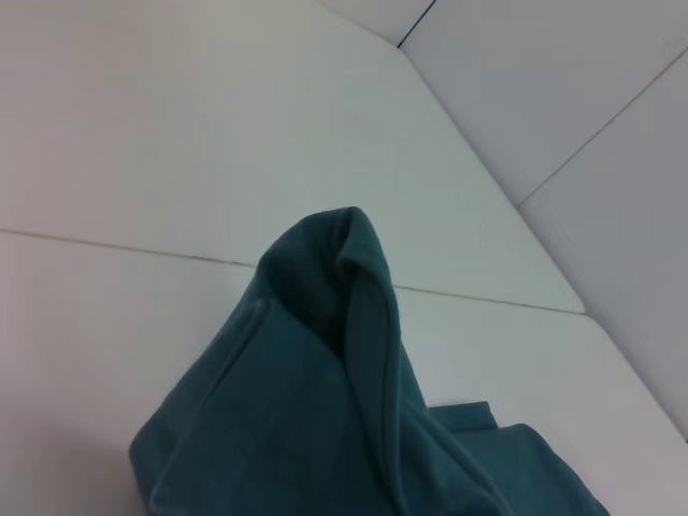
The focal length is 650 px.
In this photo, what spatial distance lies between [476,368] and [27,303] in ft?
1.25

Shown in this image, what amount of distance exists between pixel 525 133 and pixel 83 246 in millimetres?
769

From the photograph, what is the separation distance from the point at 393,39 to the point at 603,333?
632mm

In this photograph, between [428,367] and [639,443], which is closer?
[428,367]

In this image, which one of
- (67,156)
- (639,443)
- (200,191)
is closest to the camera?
(67,156)

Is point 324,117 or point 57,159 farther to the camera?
point 324,117

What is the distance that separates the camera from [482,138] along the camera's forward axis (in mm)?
1050

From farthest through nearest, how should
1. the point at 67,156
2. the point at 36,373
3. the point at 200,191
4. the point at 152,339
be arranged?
the point at 200,191 → the point at 67,156 → the point at 152,339 → the point at 36,373

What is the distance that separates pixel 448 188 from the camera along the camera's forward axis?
2.823ft

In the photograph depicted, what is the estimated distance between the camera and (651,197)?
857 millimetres

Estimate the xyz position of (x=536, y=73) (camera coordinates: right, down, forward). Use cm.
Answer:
(30.1, -28.5, 99.3)

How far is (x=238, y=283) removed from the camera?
0.46 meters

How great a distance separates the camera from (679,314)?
818 mm

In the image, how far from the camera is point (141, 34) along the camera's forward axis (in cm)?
61.6

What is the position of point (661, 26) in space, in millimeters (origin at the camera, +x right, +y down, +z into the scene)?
(429, -313, 873)

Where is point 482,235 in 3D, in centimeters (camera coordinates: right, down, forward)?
(18.2, -3.3, 82.0)

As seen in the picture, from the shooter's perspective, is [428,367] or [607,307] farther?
[607,307]

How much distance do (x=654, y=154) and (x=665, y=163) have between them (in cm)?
2.1

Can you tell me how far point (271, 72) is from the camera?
0.75m

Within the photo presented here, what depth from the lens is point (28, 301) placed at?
34.2 centimetres

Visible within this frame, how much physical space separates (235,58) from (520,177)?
486mm

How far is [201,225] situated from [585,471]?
393mm

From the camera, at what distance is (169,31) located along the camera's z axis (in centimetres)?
65.7
